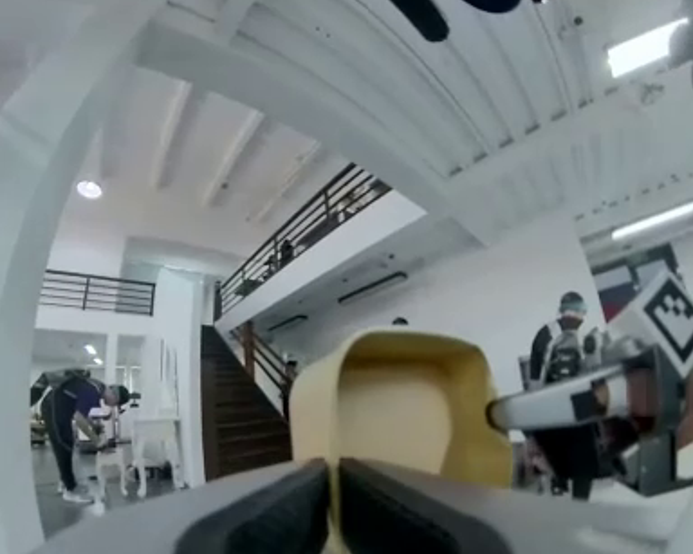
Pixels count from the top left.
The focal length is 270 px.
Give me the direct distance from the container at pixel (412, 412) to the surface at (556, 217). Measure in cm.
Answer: 364.9 cm
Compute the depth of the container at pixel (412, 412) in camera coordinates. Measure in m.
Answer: 0.176 m
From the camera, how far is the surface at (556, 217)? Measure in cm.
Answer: 281.4 cm
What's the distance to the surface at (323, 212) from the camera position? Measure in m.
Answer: 3.966 m
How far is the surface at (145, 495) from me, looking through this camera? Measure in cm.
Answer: 156.1 cm
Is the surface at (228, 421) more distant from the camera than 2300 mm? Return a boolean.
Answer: true
